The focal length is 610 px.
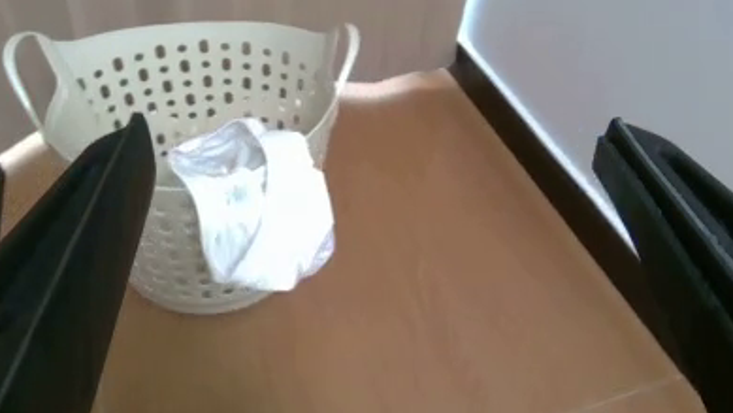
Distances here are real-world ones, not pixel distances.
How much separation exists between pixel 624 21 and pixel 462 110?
1.514 feet

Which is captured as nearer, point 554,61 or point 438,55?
point 554,61

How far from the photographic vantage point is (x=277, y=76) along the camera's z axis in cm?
97.1

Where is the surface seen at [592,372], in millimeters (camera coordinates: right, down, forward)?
(328, 239, 913)

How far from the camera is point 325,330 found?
3.052 ft

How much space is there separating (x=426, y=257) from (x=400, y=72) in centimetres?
49.8

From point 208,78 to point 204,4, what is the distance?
16.9 cm

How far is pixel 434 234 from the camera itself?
1.073 metres

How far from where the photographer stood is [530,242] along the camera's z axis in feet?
3.533

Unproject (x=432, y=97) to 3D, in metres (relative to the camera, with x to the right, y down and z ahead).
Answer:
(0.148, -0.244, 1.351)

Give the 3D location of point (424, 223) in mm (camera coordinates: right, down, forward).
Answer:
(104, 28, 1090)

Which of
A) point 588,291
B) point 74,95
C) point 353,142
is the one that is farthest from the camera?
point 353,142

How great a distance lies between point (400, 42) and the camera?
1.291m

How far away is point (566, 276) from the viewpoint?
103.0 centimetres

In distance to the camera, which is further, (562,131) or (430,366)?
(562,131)

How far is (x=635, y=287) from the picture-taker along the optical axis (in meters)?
0.978

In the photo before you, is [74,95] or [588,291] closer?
[74,95]

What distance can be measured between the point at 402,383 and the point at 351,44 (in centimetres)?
47.5

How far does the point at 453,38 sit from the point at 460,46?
25 mm

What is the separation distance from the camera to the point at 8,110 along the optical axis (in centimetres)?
108.6

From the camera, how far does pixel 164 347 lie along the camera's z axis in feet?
2.936

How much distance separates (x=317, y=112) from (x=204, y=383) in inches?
16.88

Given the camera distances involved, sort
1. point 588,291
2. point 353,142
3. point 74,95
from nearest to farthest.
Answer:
point 74,95 → point 588,291 → point 353,142
